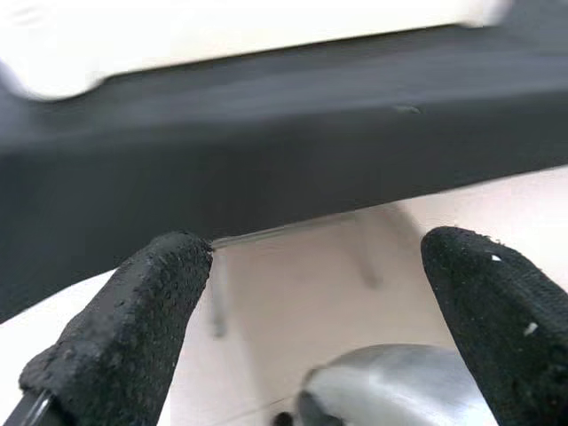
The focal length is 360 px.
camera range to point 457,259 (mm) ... 85
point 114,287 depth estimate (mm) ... 68
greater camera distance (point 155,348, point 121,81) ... point 121,81
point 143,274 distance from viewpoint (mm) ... 71
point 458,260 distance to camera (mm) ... 84
